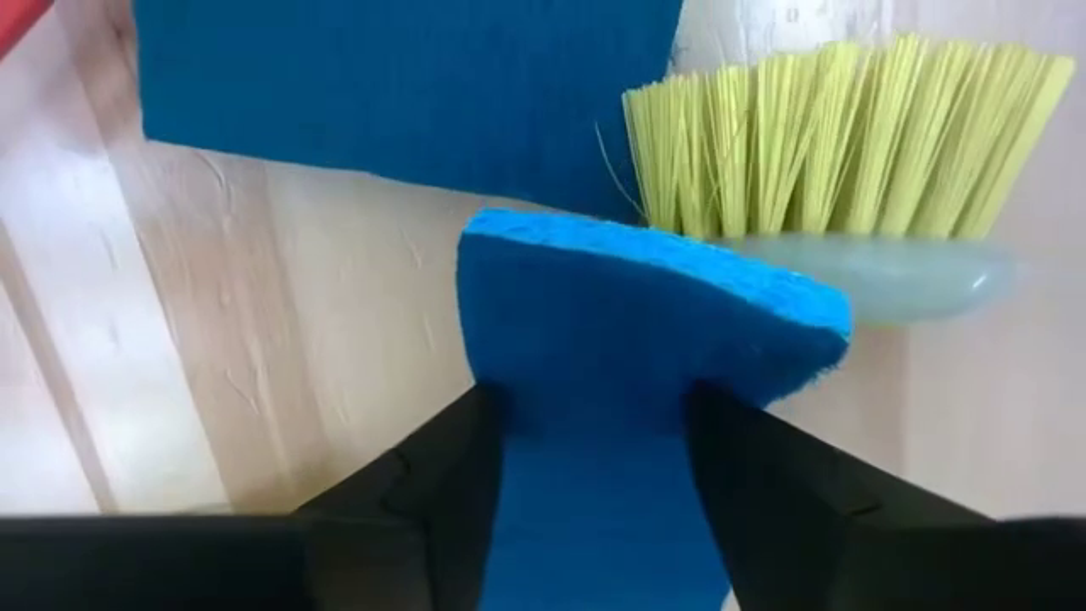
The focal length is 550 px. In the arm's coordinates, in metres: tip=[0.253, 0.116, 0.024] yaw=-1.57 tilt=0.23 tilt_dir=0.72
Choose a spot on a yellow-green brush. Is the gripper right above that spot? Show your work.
Yellow-green brush: at (847, 143)
Where the gripper would land: (595, 399)
Offset right in the image ≈ 0.049 m
Offset up in the image ≈ 0.050 m
Image right, in the arm's axes = (cos(yaw), sin(yaw)) = (cos(-1.57), sin(-1.57)) = (0.001, -1.000)
Image up, in the arm's axes = (-sin(yaw), cos(yaw)) = (1.000, 0.001)
Move = offset right × image right + offset up × image up = 0.049 × (0.001, -1.000) + 0.050 × (1.000, 0.001) = (0.050, -0.049) m
Goal = tip + move = (0.253, 0.116) + (0.050, -0.049) = (0.303, 0.067) m
Length of the move = √(0.050² + (-0.049)²) = 0.070 m
Lined up (within 0.02 m)? 0.070 ≥ 0.02, so no
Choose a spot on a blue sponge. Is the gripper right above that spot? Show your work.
Blue sponge: at (654, 340)
Where the gripper would land: (595, 399)
Offset right in the image ≈ 0.010 m
Offset up in the image ≈ 0.015 m
Image right, in the arm's axes = (cos(yaw), sin(yaw)) = (cos(-1.57), sin(-1.57)) = (0.001, -1.000)
Image up, in the arm's axes = (-sin(yaw), cos(yaw)) = (1.000, 0.001)
Move = offset right × image right + offset up × image up = 0.010 × (0.001, -1.000) + 0.015 × (1.000, 0.001) = (0.015, -0.010) m
Goal = tip + move = (0.253, 0.116) + (0.015, -0.010) = (0.268, 0.106) m
Length of the move = √(0.015² + (-0.010)²) = 0.018 m
Lined up (within 0.02 m)? 0.018 < 0.02, so yes
